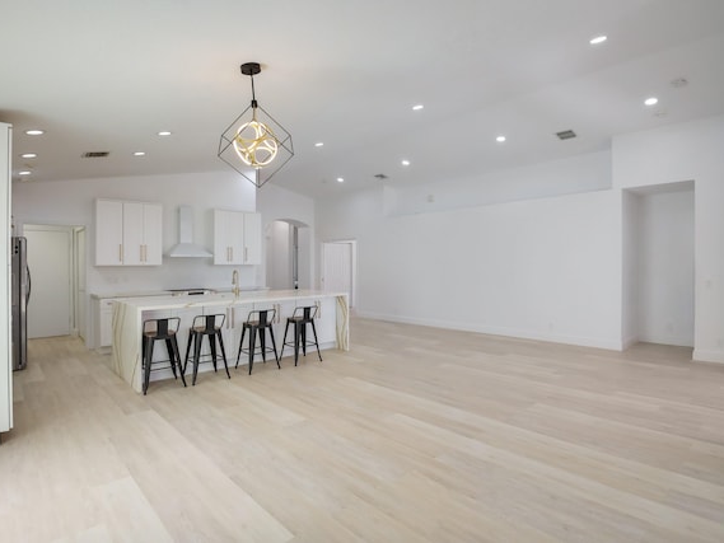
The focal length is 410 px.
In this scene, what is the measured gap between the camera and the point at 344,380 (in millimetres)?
4606

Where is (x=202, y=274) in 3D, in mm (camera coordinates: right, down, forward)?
(-2927, 47, 7740)

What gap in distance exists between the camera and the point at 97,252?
635cm

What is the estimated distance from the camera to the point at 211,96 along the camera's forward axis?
12.0ft

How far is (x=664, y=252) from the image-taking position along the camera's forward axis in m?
6.47

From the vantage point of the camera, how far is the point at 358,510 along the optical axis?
2.17m

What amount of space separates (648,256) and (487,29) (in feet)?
17.3

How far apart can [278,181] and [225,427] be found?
7627 millimetres

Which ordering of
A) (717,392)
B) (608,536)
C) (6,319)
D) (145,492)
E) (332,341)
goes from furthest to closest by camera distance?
(332,341), (717,392), (6,319), (145,492), (608,536)

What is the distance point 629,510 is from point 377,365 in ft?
11.2

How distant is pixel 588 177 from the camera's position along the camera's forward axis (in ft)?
22.3

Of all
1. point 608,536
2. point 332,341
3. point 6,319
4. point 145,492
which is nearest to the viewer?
point 608,536

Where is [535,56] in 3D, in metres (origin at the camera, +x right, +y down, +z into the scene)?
(1.69, -2.10, 4.00)

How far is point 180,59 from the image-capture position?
2.84m

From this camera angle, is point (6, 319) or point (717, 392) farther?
point (717, 392)

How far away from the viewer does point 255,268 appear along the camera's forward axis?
8404 millimetres

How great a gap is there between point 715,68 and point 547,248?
3.18 m

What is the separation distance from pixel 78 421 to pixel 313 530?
2.58m

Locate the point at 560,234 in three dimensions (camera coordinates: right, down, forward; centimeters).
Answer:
(326, -60, 669)

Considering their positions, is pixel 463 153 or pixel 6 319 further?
pixel 463 153

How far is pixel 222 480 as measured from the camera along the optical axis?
2.49m

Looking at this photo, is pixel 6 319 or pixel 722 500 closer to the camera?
pixel 722 500

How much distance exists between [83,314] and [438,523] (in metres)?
7.00
